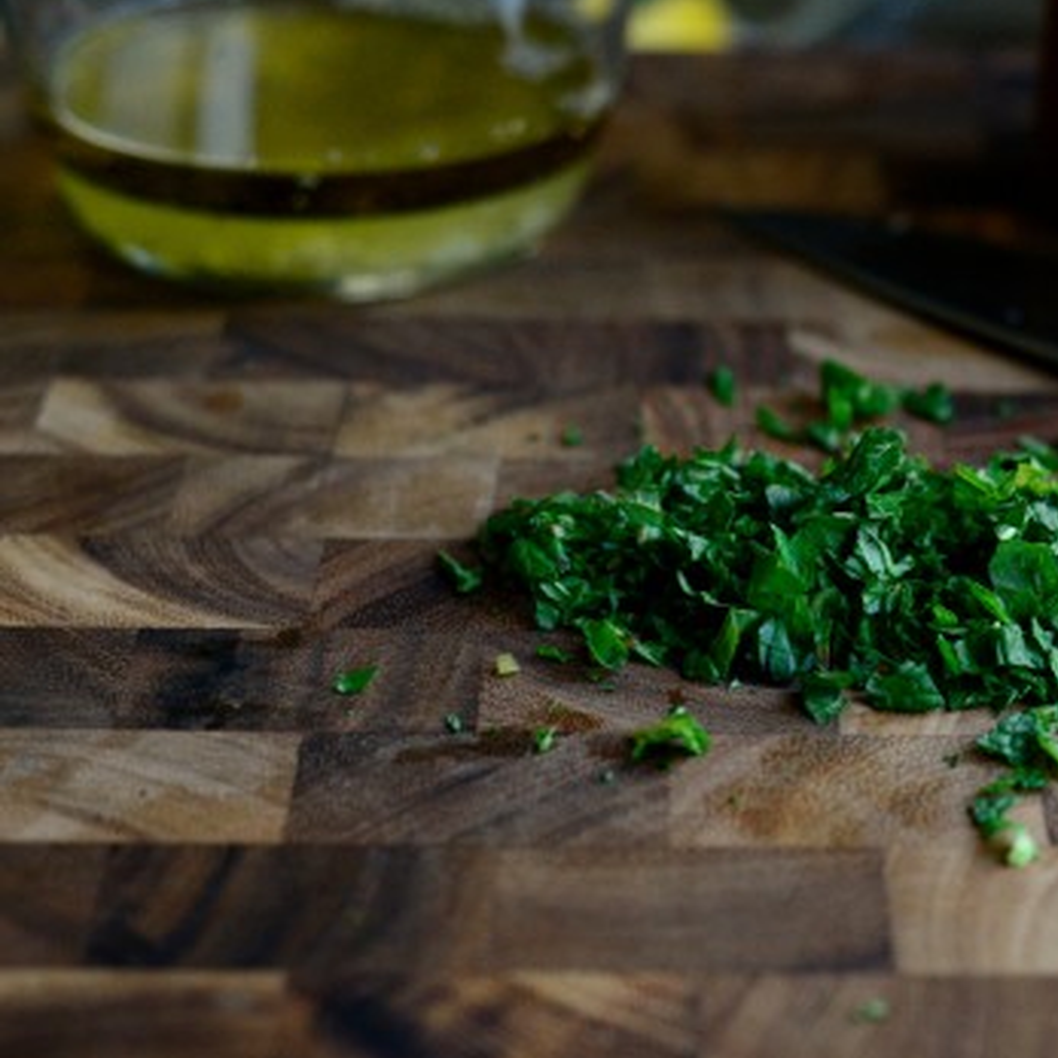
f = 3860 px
Can you tell how far the yellow liquid is from the camera?
1) 29 inches 2) 19 inches
1)

Using depth, how far is the chopped green herb pile at <910, 577> from the yellow liquid at <321, 141>?
1) 2 inches 2) 4 inches 3) 6 inches
3)

